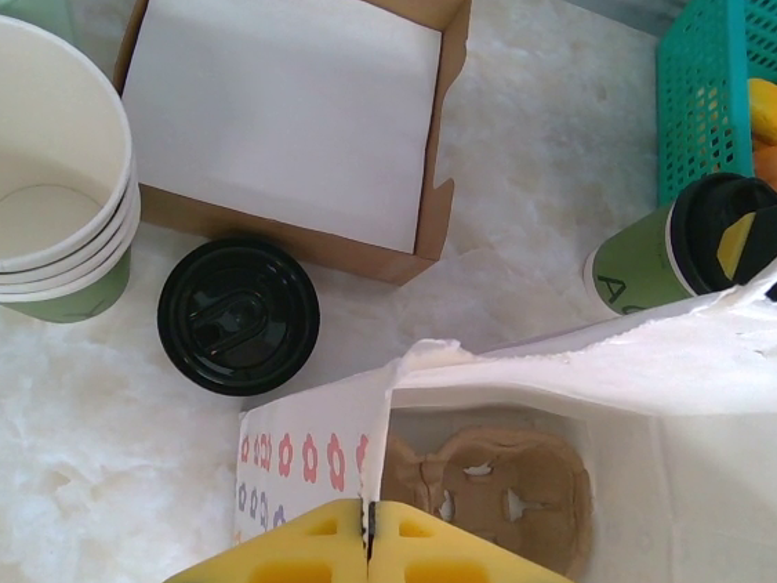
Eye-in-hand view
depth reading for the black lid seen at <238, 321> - 320 mm
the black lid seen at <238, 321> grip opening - 88 mm
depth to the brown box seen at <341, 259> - 348 mm
